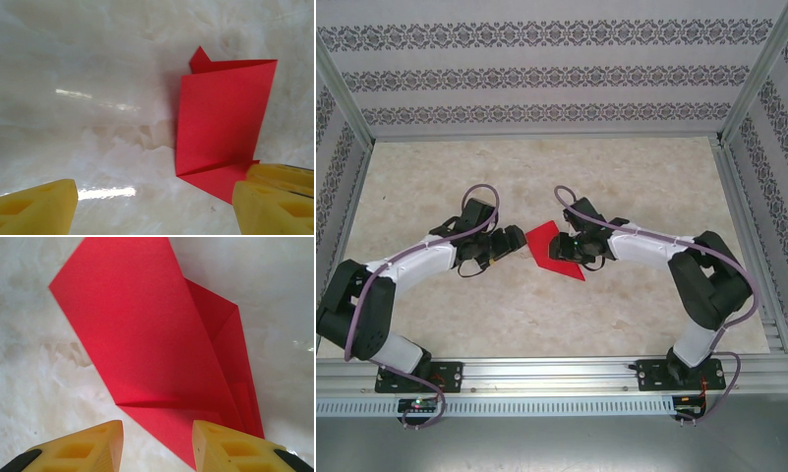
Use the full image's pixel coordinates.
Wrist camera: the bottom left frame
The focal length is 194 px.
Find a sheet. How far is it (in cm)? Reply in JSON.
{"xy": [147, 335], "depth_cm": 9.9}
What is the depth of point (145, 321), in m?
0.096
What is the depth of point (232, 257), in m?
0.101
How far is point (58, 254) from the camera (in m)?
0.155
